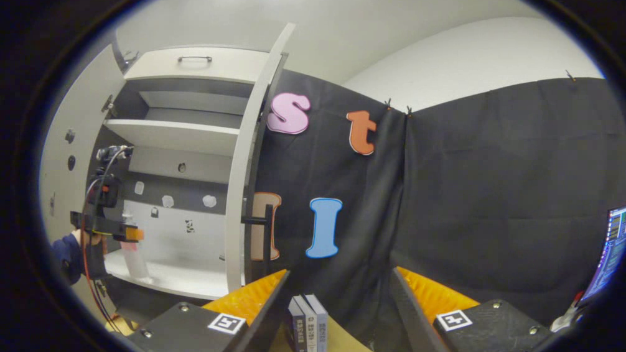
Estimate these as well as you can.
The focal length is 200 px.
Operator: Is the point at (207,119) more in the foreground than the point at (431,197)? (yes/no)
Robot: Yes
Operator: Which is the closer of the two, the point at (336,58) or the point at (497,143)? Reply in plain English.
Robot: It looks like the point at (497,143) is nearer.
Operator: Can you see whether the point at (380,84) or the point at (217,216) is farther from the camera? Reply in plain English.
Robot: It's the point at (380,84).
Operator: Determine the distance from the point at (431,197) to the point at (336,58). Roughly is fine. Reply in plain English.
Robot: Somewhere around 197 cm.
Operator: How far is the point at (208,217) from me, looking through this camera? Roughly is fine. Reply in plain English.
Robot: That's 65 cm.
